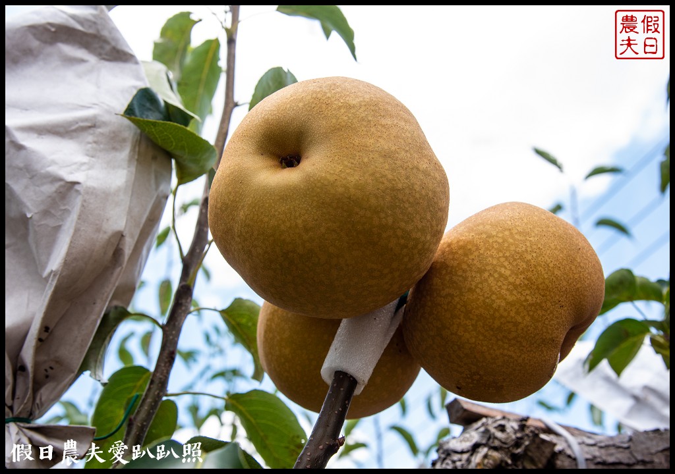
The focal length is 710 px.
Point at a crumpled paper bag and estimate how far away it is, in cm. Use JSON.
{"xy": [68, 207], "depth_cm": 35.1}
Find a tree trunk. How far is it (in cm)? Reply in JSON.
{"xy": [541, 444], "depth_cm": 46.9}
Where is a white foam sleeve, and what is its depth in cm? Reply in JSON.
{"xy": [361, 343], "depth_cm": 31.5}
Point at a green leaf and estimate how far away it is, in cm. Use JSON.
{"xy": [118, 406], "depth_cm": 42.1}
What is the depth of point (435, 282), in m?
0.325
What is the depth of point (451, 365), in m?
0.319
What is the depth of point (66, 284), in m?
0.349
